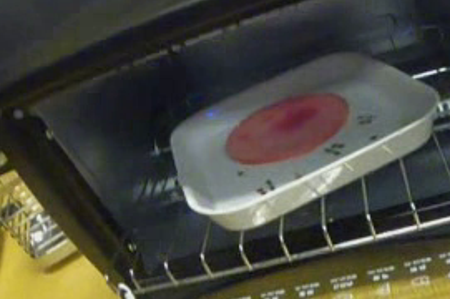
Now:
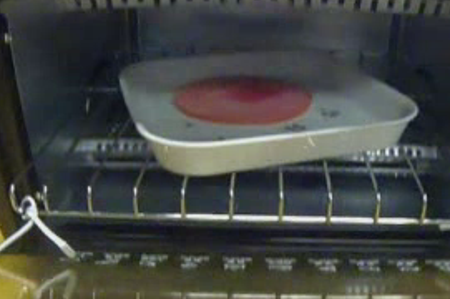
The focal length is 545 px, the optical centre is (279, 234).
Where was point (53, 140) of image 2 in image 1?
[138, 190]
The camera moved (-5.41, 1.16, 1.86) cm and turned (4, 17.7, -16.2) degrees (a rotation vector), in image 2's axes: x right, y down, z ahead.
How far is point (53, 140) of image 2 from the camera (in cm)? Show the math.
Match in image 1: (138, 190)
Lens distortion: too large to triangulate
Estimated depth ≈ 28.3 cm
